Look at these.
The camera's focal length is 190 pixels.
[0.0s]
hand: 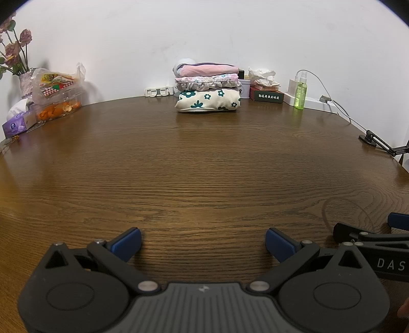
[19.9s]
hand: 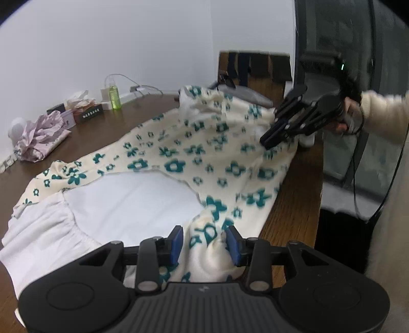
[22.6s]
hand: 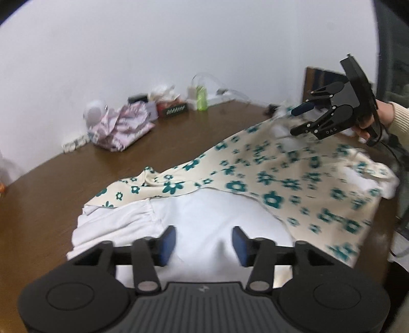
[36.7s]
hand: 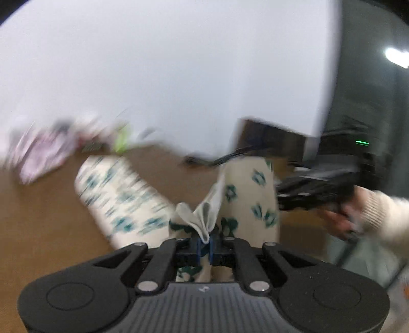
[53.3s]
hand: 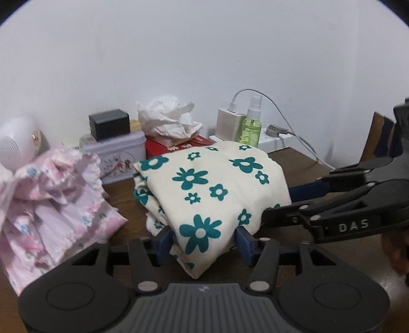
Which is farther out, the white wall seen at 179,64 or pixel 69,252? The white wall seen at 179,64
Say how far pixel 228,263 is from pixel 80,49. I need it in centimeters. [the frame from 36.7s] 71.9 cm
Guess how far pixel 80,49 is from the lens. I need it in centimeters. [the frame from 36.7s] 40.7 cm
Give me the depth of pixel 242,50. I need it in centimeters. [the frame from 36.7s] 102.5 cm
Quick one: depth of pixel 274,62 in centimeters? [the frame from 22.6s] 86.8 cm
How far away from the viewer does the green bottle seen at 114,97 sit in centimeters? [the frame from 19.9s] 56.5 cm
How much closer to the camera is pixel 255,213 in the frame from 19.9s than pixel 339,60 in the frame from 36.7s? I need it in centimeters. 93.4 cm
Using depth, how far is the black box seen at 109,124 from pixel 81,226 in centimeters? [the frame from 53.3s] 14.8 cm
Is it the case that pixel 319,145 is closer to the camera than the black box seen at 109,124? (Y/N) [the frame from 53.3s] N
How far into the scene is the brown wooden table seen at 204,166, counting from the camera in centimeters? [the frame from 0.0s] 23.3 cm
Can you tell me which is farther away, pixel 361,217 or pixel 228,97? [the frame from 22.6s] Pixel 228,97
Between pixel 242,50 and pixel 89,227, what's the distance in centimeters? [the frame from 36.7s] 132.0 cm
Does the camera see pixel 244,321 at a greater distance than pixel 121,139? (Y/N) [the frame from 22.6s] N
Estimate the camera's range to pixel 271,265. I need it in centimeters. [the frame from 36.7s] 7.8 cm
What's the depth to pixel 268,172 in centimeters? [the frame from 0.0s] 22.6 cm
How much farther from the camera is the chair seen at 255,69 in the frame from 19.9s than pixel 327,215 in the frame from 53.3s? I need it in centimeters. 69.1 cm
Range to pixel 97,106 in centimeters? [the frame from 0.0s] 52.9 cm
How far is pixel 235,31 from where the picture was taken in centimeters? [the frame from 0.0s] 46.2 cm
